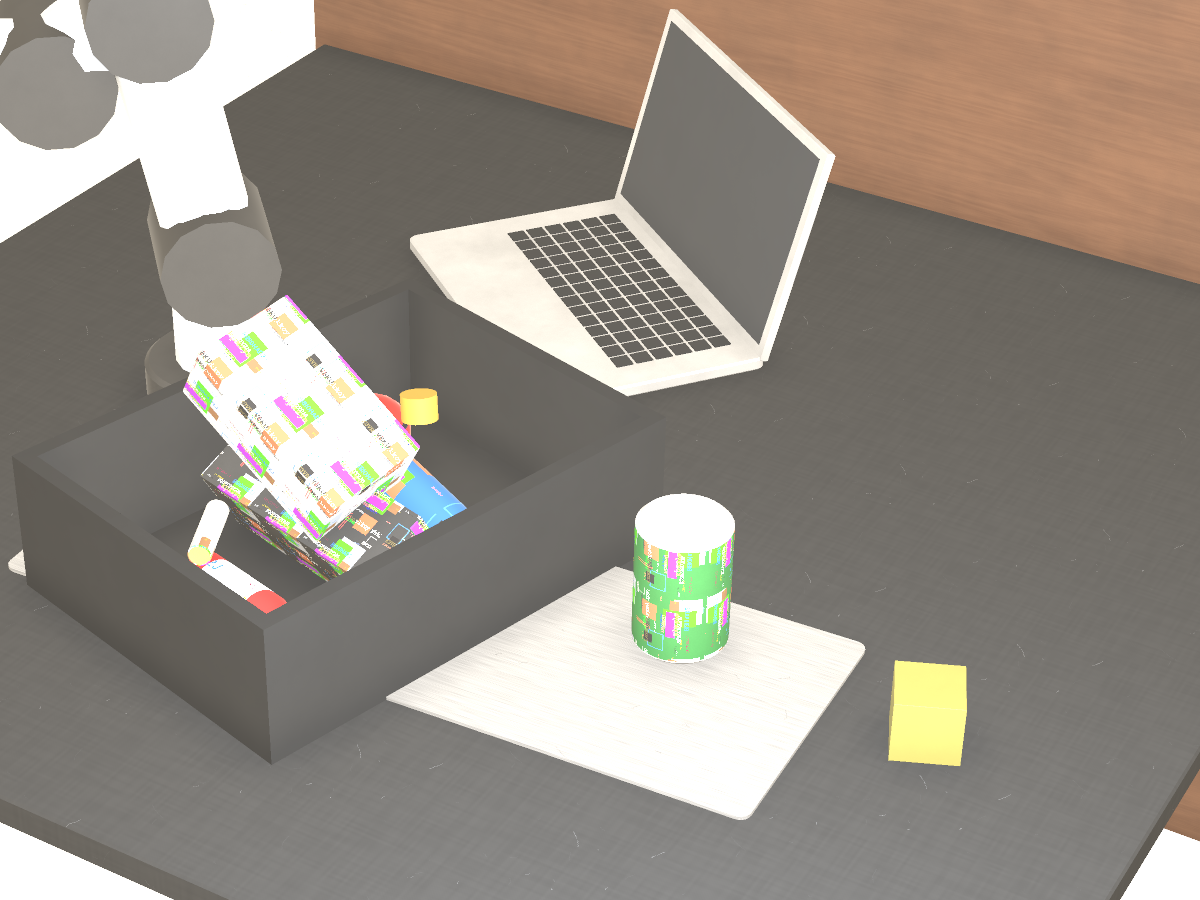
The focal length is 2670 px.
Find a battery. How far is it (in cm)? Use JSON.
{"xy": [208, 532], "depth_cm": 202.9}
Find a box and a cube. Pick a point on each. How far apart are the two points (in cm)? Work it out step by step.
Box: at (299, 417), depth ≈ 198.3 cm
Cube: at (927, 713), depth ≈ 189.1 cm
Gap in the image plane ≈ 50.2 cm
Depth gap = 198.3 - 189.1 = 9.2 cm
Distance = √(gap in the image plane² + depth gap²) = √(50.2² + 9.2²) = 51.0 cm
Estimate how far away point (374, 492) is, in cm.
201.9
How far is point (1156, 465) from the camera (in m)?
2.250
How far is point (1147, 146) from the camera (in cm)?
247.4
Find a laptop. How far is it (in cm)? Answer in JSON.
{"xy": [662, 238], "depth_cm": 252.2}
